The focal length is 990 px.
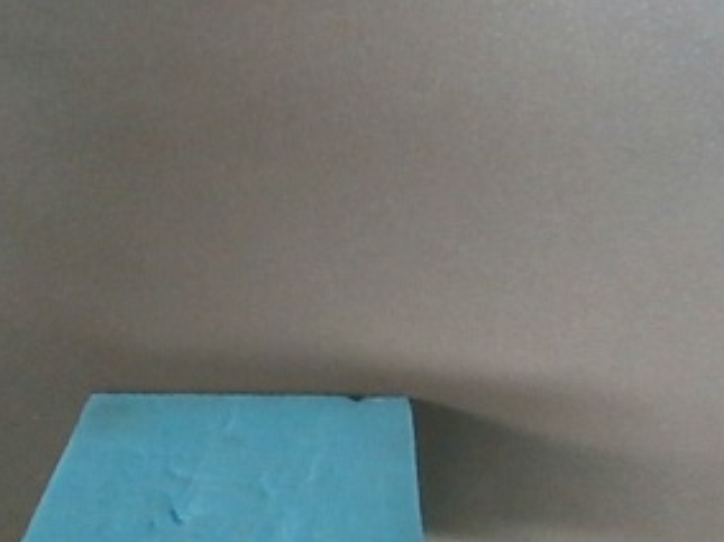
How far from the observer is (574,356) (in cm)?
17.5

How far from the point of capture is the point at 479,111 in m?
0.159

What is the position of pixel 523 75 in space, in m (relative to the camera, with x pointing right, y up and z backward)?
(0.026, 0.031, -0.156)

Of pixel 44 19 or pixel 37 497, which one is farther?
pixel 37 497

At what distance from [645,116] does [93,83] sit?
3.51 inches

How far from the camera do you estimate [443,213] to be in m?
0.166

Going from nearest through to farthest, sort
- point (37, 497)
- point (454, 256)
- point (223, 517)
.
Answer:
point (223, 517) < point (454, 256) < point (37, 497)

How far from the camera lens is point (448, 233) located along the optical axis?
6.58 inches

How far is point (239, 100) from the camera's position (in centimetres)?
16.0

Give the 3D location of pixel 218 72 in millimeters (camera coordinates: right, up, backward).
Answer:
(-23, 32, -158)

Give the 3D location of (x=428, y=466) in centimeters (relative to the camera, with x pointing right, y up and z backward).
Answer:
(1.2, -3.6, -18.4)

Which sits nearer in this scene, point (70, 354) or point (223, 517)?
point (223, 517)

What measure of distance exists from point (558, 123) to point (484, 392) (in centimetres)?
5.0

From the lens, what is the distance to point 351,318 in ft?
0.570

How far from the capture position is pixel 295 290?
17.2 cm

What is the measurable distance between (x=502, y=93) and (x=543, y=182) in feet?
0.055

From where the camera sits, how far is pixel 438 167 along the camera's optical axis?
0.163 metres

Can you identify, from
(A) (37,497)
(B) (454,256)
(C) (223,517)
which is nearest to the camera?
(C) (223,517)

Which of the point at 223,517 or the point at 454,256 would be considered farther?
the point at 454,256

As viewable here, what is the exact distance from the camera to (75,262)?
171mm

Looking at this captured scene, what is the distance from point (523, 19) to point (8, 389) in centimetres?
11.2

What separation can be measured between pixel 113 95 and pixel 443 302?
6.5cm

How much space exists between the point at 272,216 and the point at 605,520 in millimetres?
86
